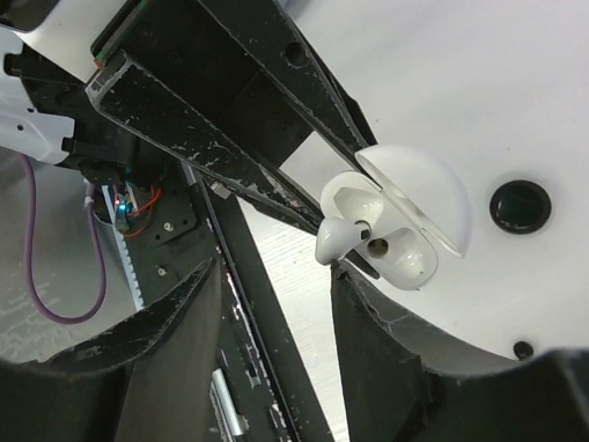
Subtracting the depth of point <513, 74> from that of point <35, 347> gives 136 mm.
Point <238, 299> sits 489 mm from the camera.
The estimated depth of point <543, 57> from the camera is 425 mm.
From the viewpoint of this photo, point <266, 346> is 472 mm away.
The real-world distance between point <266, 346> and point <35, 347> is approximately 320 mm.
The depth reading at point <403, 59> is 470 mm.
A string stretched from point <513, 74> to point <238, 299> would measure 354 mm.
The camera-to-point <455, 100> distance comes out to 446 mm.
